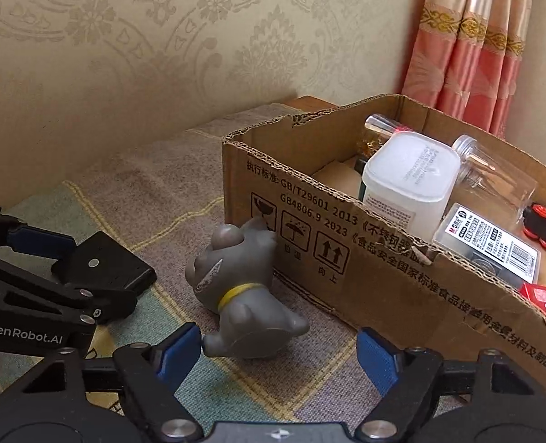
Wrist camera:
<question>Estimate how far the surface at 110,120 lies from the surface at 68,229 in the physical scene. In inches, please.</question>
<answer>5.2</answer>
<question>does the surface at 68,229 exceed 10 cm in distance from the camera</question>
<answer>Yes</answer>
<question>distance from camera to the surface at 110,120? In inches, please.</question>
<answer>12.4</answer>
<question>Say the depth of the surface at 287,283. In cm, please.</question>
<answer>21.4</answer>
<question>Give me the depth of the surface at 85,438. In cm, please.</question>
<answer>4.4</answer>
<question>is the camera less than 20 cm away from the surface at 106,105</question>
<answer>No</answer>
